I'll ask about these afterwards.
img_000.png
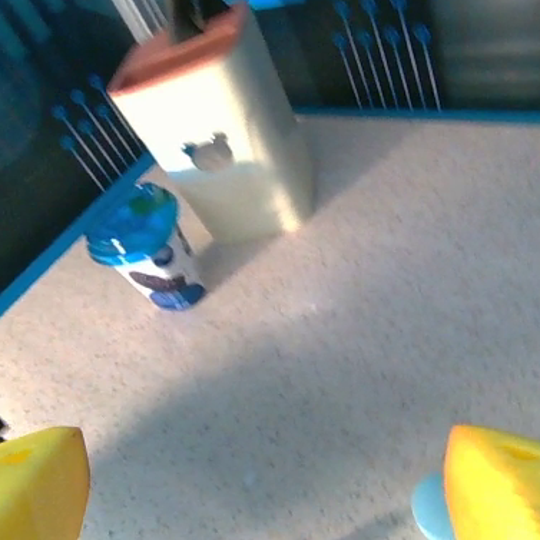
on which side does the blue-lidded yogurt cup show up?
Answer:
Left
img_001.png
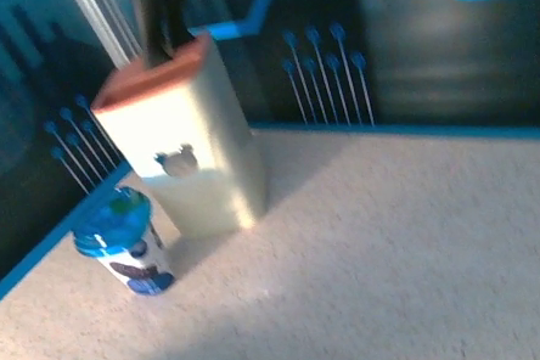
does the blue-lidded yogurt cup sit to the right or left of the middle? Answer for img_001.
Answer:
Left
